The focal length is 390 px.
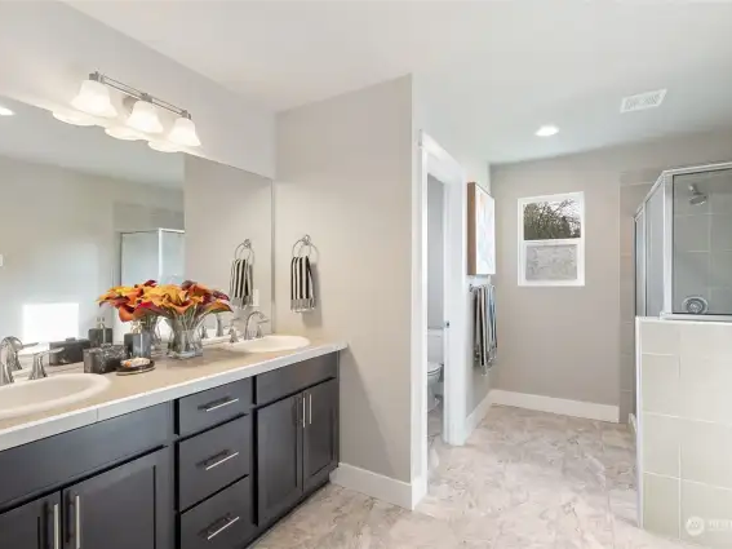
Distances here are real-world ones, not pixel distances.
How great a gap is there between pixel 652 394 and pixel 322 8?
2370 millimetres

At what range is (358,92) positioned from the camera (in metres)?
2.31

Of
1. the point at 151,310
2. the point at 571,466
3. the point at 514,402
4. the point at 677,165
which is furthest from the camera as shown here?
the point at 514,402

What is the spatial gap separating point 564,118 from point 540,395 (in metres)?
2.48

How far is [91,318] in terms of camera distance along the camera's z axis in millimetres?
1792

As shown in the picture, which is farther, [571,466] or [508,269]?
[508,269]

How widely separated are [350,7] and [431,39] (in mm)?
437

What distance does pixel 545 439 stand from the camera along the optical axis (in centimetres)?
304

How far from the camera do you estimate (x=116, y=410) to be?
4.07 ft

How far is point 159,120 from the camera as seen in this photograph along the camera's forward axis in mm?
1952

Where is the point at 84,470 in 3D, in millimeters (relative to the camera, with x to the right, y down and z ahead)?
(-850, 594, 1181)

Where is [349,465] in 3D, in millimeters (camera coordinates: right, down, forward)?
(-99, 1142, 2325)

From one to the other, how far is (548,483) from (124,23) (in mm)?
3291

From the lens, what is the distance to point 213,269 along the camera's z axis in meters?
2.38

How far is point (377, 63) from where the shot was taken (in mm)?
2031

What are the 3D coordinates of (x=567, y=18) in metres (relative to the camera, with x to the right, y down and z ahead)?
(0.87, -1.10, 1.68)

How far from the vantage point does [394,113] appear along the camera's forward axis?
86.2 inches

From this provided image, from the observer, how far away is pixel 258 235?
8.52ft

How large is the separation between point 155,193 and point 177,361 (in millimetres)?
885

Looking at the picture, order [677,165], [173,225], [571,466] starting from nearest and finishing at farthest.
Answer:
[173,225], [571,466], [677,165]

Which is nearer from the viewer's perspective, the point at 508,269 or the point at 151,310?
the point at 151,310

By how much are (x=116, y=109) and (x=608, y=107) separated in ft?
9.42
